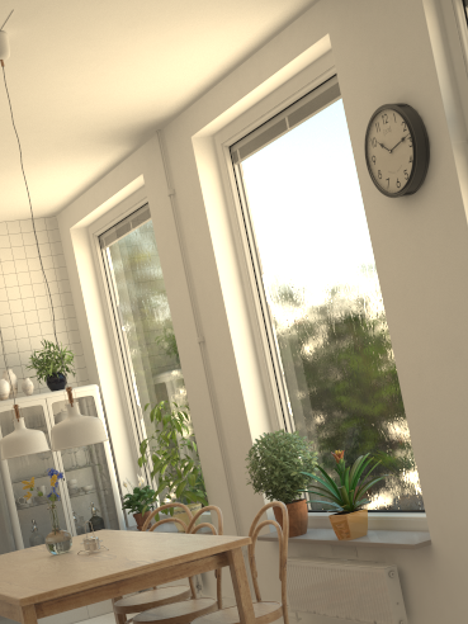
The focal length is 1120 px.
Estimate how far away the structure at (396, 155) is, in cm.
450.0
